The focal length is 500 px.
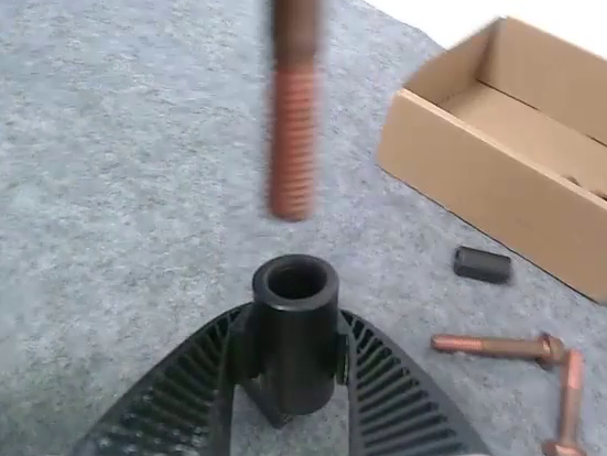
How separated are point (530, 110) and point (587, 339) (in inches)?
9.39

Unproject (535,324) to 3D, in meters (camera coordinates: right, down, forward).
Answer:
(0.146, 0.061, 0.308)

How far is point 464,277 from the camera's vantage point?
0.323m

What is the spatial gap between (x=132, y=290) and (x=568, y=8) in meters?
0.421

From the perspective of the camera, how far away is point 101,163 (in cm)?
34.5

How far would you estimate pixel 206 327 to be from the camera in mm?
114

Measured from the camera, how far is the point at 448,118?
1.050 feet

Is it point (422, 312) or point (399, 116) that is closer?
point (422, 312)

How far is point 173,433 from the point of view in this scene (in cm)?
8.5

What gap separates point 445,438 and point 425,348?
0.692 ft

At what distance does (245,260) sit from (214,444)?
0.224m

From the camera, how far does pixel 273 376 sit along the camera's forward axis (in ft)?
0.398

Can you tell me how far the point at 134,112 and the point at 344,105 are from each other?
169mm

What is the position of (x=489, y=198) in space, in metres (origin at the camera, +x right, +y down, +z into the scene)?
(0.126, -0.020, 0.332)

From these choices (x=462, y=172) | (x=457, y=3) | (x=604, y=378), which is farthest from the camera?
(x=457, y=3)

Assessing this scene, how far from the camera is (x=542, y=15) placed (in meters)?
0.443

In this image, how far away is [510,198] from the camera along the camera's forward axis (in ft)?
1.053

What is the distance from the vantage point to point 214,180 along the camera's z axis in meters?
0.349

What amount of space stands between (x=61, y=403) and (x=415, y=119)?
26.5 cm

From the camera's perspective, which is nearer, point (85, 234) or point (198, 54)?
point (85, 234)

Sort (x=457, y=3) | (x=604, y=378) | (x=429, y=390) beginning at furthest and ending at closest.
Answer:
(x=457, y=3)
(x=604, y=378)
(x=429, y=390)

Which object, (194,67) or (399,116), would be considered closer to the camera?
(399,116)

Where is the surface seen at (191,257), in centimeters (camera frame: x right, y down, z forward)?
(-6.8, 1.8, 30.6)
